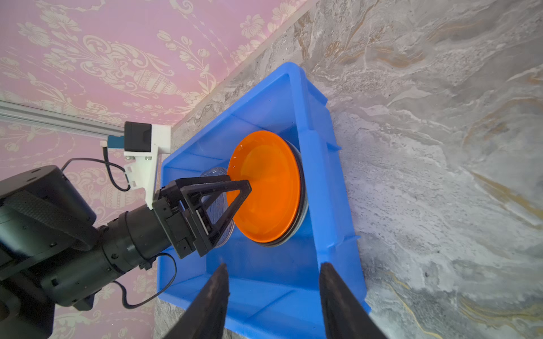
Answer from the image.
Q1. is the orange plate @ [267, 188] nearer to camera compared to the spot at pixel [158, 74]
(Y/N)
A1. Y

Q2. what is distance of the spot at pixel [328, 283] to the camera
Measure in cm.
A2. 8.4 centimeters

Q3. Check whether the distance from the camera to the spot at pixel [250, 313] exceeds 40 centimeters. (Y/N)
A3. N

Q4. How much farther from the viewer is the spot at pixel [237, 158] than the spot at pixel [318, 105] in cm?
A4. 9.1 centimeters

Q5. Is the spot at pixel [192, 314] at less than 13 centimeters from the camera? (Y/N)
A5. Y

Q6. I'd like the distance from the camera to the spot at pixel [193, 112]. Measure in cm.
A6. 57.3 centimeters

